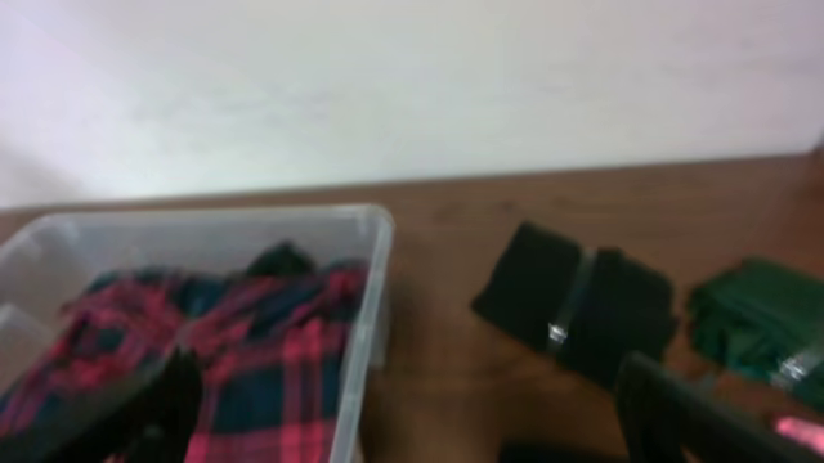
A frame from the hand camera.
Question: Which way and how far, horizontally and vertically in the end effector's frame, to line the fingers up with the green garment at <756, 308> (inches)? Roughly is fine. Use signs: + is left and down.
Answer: -12, 5

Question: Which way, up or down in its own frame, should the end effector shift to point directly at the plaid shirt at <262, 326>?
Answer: down

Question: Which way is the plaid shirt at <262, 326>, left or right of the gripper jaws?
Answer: left

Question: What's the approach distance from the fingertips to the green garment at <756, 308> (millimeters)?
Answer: 229

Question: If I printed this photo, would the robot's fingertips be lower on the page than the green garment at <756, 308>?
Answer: yes

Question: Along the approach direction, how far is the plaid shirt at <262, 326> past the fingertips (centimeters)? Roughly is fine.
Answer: 20

